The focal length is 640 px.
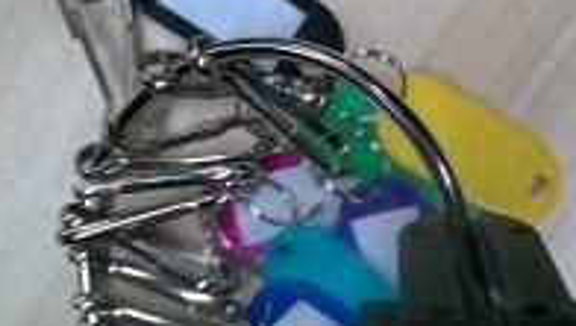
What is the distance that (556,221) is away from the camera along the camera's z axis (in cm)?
14.7

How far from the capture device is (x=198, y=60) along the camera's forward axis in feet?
0.460

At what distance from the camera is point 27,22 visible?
5.64 inches

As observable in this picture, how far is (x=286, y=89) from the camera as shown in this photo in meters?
0.140

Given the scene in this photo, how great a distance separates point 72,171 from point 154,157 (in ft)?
0.058

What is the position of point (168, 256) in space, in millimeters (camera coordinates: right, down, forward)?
(-26, 21, 149)

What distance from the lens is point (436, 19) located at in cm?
14.2

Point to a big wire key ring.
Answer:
[412,121]

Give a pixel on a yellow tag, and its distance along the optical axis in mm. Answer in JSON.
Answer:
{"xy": [471, 145], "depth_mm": 142}

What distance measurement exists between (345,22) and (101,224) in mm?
69

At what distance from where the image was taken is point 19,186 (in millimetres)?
148

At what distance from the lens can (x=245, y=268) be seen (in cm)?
14.9

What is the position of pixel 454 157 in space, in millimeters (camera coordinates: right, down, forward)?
(38, -1, 142)

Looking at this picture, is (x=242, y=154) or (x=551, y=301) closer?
(x=551, y=301)

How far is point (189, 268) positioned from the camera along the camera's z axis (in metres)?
0.149

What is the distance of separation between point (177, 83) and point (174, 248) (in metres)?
0.036

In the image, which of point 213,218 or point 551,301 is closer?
point 551,301

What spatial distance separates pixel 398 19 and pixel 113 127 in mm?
66

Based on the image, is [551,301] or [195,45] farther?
[195,45]
